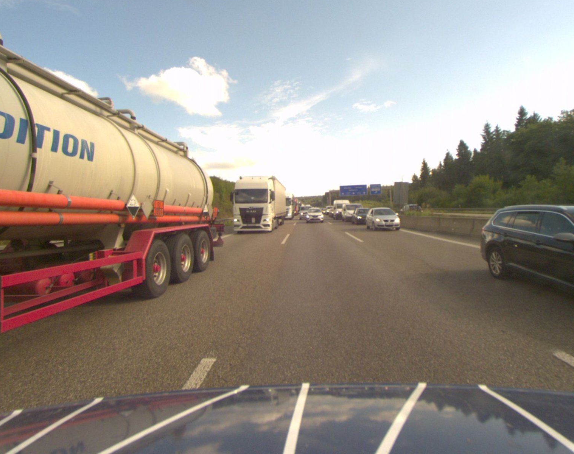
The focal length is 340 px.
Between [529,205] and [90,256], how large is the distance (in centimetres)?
5075

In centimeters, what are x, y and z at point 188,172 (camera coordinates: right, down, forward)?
(-251, -142, 900)

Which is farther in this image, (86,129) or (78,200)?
(86,129)

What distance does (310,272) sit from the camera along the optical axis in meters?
8.95

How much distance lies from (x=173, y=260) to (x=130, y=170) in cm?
218

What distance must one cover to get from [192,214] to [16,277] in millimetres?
3593

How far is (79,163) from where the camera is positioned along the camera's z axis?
4.66 metres

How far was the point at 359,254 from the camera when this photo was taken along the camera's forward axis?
11.9 metres

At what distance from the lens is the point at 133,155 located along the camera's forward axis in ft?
20.3

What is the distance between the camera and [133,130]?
6811 millimetres

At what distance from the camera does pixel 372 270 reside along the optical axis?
8.91 metres

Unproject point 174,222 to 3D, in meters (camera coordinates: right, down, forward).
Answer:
(-2.41, -0.11, 7.62)

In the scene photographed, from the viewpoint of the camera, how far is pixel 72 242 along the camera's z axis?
5411 mm

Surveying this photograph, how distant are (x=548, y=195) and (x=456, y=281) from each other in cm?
4446

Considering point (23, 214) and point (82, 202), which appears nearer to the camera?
point (23, 214)

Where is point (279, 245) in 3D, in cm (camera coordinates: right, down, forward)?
(-27, 81, 1585)

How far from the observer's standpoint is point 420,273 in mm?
8306

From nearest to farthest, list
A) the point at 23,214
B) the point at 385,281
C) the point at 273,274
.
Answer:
1. the point at 23,214
2. the point at 385,281
3. the point at 273,274

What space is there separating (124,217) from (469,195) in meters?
64.9

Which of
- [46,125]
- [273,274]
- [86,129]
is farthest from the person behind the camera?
[273,274]

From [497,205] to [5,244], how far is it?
5825 centimetres

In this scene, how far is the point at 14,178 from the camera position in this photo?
3.69 metres

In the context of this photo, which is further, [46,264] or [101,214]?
[46,264]
